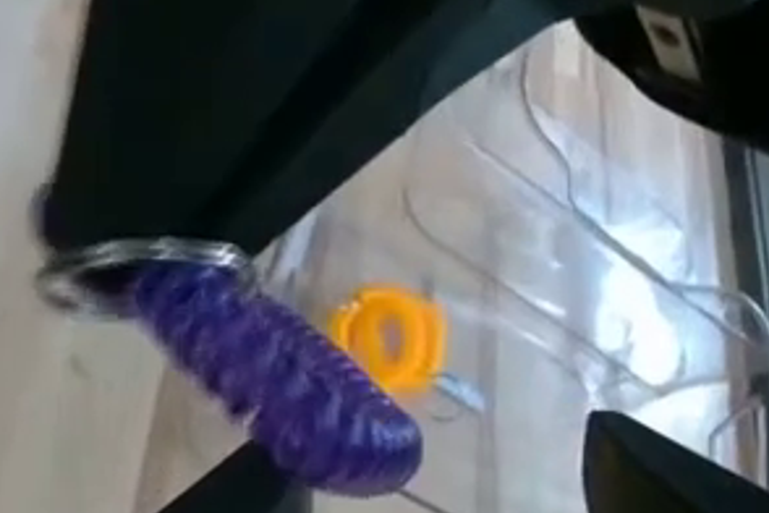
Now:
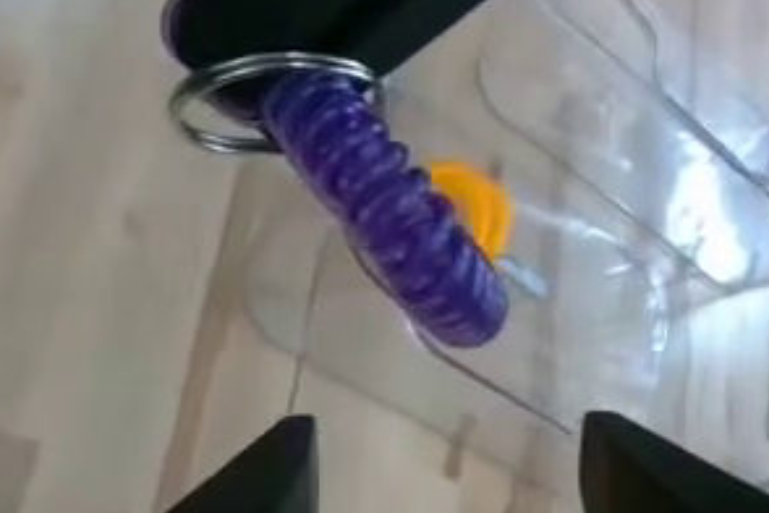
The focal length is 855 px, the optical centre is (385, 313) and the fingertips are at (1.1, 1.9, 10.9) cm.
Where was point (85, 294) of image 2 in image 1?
[29, 438]
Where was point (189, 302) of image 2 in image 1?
[134, 442]
